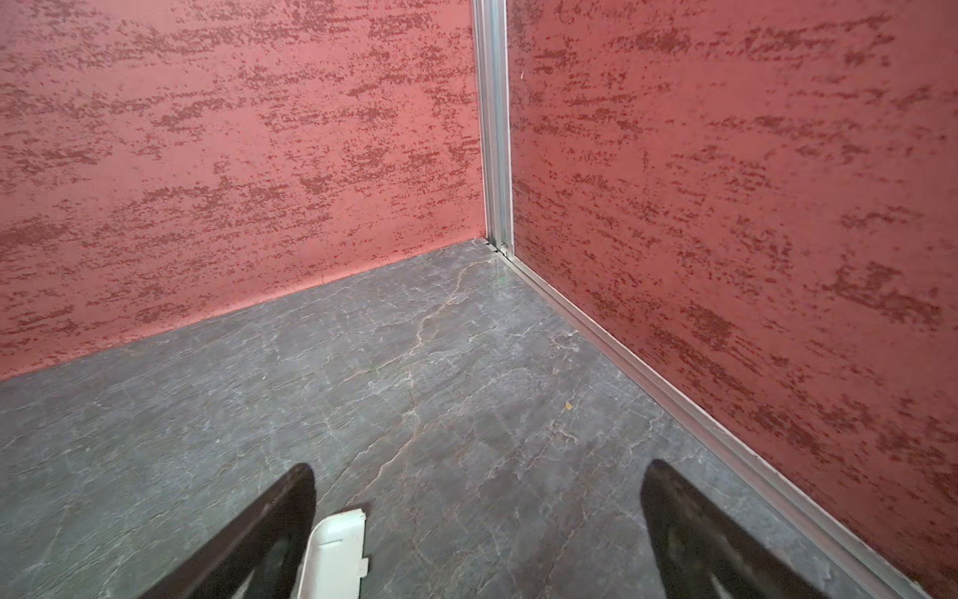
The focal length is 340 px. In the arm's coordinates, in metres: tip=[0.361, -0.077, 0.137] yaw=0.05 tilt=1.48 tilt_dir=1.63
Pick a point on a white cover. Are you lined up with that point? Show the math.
White cover: pixel (335, 554)
Where the gripper would land if it went straight down: below the image
Gap right in the image ≈ -0.093 m
Gap up in the image ≈ 0.038 m
Image right, in the arm's axes = (cos(yaw), sin(yaw)) = (cos(0.05), sin(0.05)) = (0.999, 0.050)
Image up, in the arm's axes = (-sin(yaw), cos(yaw)) = (-0.050, 0.999)
Move = gap right · image right + gap up · image up = -0.093 · (0.999, 0.050) + 0.038 · (-0.050, 0.999) = (-0.095, 0.033) m
Goal = tip + move = (0.361, -0.077) + (-0.095, 0.033) = (0.266, -0.044) m
Length of the move = √((-0.095)² + 0.033²) = 0.101 m
Lined up (within 0.02 m)? 0.101 ≥ 0.02, so no
